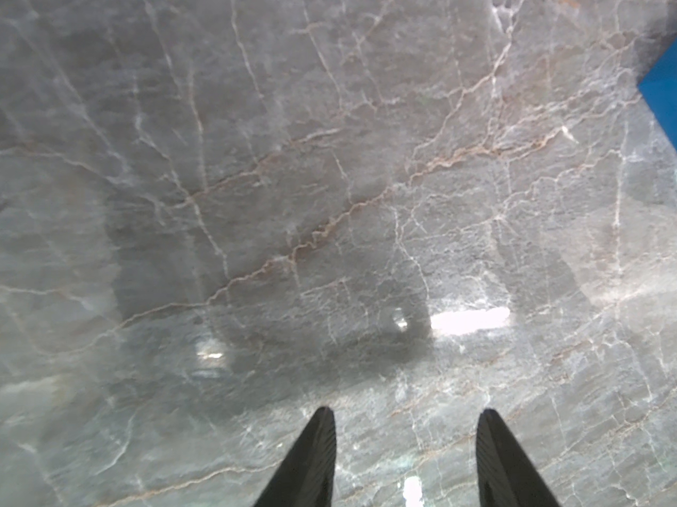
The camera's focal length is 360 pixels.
Prompt: Point (239, 112): more than 20 cm from the lens or not?
Response: no

Prompt: Depth reading at point (219, 364) in centimeters? No need to be exact.
Response: 11 cm

Prompt: What's the distance from my viewpoint to point (251, 154) in centimeters? No need to be exact.
Response: 9 cm

Prompt: Estimate how far from the lens point (286, 36) is. Answer in centimeters. No need to be exact.
Response: 8 cm

Prompt: Can you tell how far point (379, 295) is from the camera in centimeters? No need to be exact.
Response: 11 cm

Prompt: depth of point (54, 103)
Answer in centimeters. No need to be exact.
Response: 9 cm

Prompt: Give me the range from the camera to point (343, 98). Answer in centimeters. No need to be exact.
Response: 9 cm

